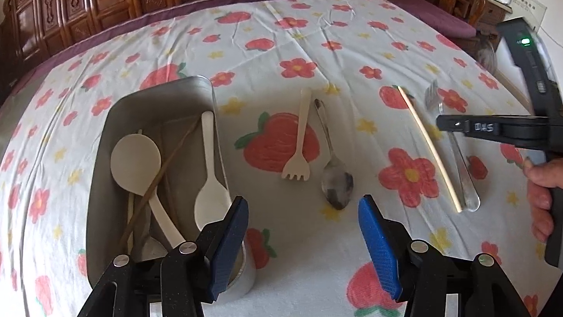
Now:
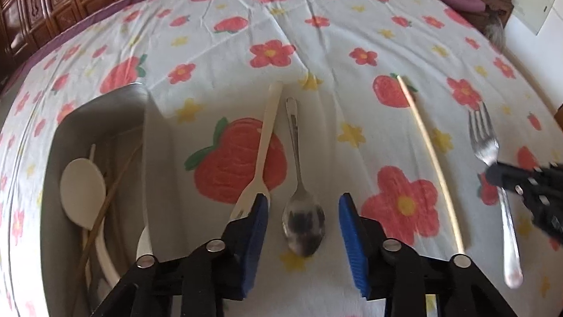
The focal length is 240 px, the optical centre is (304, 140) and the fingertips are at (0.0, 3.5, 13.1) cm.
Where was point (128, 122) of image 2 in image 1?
[179, 112]
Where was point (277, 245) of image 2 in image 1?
[317, 200]
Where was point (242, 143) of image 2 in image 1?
[283, 130]
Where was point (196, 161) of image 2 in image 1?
[245, 142]
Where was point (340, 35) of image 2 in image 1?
[351, 56]
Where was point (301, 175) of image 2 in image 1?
[332, 152]
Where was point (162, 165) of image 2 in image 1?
[220, 143]
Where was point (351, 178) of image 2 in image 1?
[369, 155]
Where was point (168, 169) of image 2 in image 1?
[222, 147]
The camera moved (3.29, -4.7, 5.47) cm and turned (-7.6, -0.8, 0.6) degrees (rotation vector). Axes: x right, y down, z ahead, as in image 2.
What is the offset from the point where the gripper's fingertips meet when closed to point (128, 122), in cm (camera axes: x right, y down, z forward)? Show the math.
Match in image 1: (179, 112)
Lens distortion: too large to triangulate
Estimated depth ≈ 19.1 cm
Right of the camera ≈ -17.5 cm
Down from the camera ≈ -1.8 cm
From the fingertips = (right, down, depth) - fingertips = (-17.5, -1.8, 19.1) - (0.0, 3.5, 13.1) = (-17.5, -5.3, 6.0) cm
Would closing now pinch that exact spot? no
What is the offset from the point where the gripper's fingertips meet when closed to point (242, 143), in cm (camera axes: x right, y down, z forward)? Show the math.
Match in image 1: (283, 130)
Lens distortion: small
Without the rotation = (283, 130) rotated by (7.6, 0.8, -0.6) degrees = (286, 98)
Shift in y = 98 - 143 = -45 px
Pixels from centre = 98 - 140 = -42 px
Depth = (focal length × move down - pixels from centre × move ahead) / shift = (240 × (-4.7) - (-42) × 5.47) / (-45) = (-1128 - (-229.74)) / (-45) = -898.26 / (-45) = 20.0 cm
Right of the camera = (x - centre x) × depth / focal length = (242 - 304) × 20.0 / 240 = -5.2 cm
Down from the camera = (y - centre y) × depth / focal length = (143 - 140) × 20.0 / 240 = 0.2 cm
From the fingertips = (right, down, depth) - fingertips = (-5.2, 0.2, 20.0) - (0.0, 3.5, 13.1) = (-5.2, -3.3, 6.9) cm
Would closing now pinch that exact spot? no
